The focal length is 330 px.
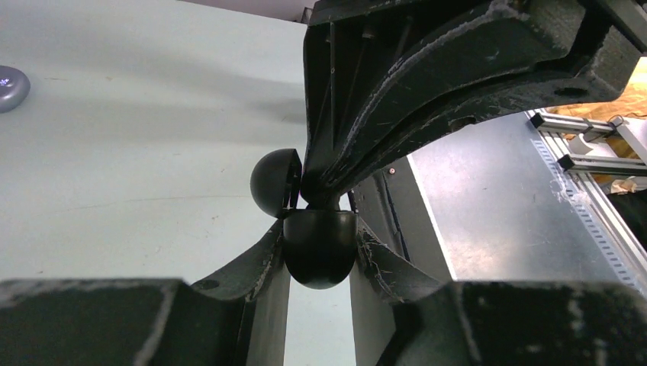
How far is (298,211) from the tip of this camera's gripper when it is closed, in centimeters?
4.5

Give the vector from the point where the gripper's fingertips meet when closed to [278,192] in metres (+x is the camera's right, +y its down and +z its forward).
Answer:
(-0.014, -0.016, -0.039)

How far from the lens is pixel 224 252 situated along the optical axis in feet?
1.244

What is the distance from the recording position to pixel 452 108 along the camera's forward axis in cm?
10.2

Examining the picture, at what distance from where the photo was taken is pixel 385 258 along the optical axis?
3.75 inches

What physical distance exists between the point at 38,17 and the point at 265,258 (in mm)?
625

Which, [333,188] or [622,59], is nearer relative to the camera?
[622,59]

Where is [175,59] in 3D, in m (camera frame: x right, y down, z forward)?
(-0.242, -0.198, 0.524)

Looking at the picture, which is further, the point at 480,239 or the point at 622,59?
the point at 480,239

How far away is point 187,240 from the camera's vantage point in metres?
0.374

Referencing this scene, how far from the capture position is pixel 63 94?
427 mm

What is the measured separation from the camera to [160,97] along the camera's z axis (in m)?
0.474

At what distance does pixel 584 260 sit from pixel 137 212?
68.7 centimetres

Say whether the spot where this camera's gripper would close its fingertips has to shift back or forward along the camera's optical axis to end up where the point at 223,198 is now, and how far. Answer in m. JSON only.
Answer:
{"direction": "forward", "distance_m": 0.267}

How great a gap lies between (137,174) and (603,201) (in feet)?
2.758

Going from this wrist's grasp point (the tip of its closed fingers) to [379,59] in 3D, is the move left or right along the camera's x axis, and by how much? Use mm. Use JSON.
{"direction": "right", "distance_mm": 20}

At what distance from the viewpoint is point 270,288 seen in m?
0.076

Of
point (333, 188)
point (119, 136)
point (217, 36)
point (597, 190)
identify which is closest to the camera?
point (333, 188)

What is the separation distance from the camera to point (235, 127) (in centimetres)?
48.5

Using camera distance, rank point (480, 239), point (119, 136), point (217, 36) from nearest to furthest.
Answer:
point (119, 136), point (480, 239), point (217, 36)

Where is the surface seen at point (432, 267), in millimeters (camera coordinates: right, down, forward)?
(147, 115, 450)

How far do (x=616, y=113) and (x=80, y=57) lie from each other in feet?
4.311

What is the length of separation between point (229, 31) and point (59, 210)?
417 mm

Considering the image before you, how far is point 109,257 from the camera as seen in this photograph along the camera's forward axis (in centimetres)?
34.0

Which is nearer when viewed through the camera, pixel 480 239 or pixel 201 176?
pixel 201 176

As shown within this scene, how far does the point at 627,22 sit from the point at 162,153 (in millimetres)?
450

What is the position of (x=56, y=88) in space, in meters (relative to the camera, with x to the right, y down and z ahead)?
(-0.355, -0.125, 0.429)
